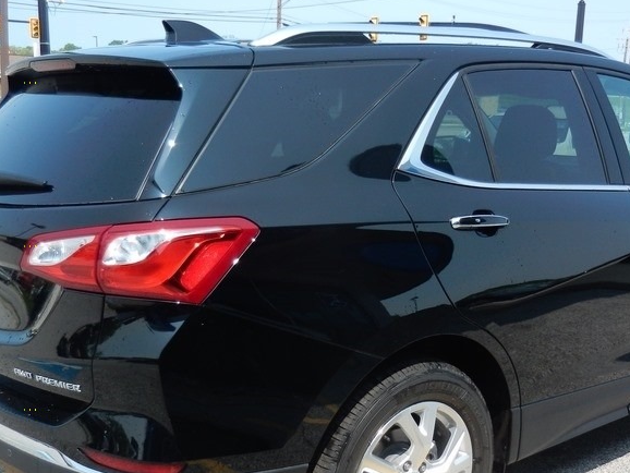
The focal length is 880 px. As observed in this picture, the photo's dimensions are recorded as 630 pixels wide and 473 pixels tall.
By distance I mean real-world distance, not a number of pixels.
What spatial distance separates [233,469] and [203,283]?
525 mm

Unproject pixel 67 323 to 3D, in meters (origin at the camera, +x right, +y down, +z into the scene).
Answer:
(-0.67, 0.24, 2.41)

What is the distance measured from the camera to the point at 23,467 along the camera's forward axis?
102 inches

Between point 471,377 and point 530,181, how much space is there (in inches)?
30.0

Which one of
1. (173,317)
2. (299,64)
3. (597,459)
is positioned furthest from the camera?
(597,459)

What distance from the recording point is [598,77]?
3709 millimetres

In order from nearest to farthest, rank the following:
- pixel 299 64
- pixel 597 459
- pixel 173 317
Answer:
pixel 173 317, pixel 299 64, pixel 597 459

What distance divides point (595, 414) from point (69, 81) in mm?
2376

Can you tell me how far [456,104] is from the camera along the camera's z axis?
10.1 feet

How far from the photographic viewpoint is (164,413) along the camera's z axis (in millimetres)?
2294

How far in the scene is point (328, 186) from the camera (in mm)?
2607

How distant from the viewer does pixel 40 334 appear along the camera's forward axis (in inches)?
97.9

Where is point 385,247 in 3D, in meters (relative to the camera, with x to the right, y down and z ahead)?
(0.21, 0.03, 2.64)

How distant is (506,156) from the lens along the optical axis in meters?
3.19

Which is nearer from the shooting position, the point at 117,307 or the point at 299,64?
the point at 117,307

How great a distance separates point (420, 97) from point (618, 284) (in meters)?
1.18

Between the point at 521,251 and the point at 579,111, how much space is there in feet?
2.82

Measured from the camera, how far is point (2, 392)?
2694mm

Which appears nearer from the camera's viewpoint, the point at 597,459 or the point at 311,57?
the point at 311,57

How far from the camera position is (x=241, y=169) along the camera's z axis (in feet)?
8.17

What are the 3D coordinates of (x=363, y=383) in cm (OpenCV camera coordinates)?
(15, 45, 264)

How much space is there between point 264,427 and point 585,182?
1764 millimetres
